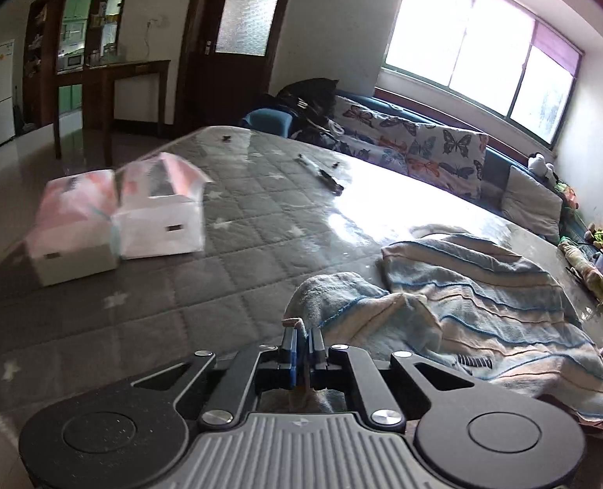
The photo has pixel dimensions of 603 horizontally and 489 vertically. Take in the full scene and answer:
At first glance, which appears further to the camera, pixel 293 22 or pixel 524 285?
pixel 293 22

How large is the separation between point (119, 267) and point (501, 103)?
10.668ft

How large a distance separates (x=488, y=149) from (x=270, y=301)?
219.3 cm

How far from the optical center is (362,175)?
54.9 cm

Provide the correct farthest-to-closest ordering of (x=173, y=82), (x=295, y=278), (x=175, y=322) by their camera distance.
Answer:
(x=173, y=82) → (x=295, y=278) → (x=175, y=322)

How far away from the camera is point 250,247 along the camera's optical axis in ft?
0.987

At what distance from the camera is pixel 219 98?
2.234 meters

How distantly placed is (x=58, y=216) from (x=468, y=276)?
1.475 feet

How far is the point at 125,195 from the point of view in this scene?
22.9 cm

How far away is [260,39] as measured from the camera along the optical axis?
80.83 inches

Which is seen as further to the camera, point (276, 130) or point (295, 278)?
point (276, 130)

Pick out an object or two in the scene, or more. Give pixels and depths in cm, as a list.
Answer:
- striped blue-and-cream garment [476, 298]: 29.0 cm
- grey quilted mattress [230, 271]: 26.6 cm

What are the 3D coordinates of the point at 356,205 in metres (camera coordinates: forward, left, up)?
(0.435, -0.083, 0.060)

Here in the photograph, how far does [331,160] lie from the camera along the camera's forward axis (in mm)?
579

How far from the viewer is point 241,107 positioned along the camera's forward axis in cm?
221.6

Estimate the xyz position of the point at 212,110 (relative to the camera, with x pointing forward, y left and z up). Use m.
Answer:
(2.288, 0.779, 1.201)

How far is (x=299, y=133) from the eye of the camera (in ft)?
4.992

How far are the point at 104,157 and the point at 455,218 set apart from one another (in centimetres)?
240.4
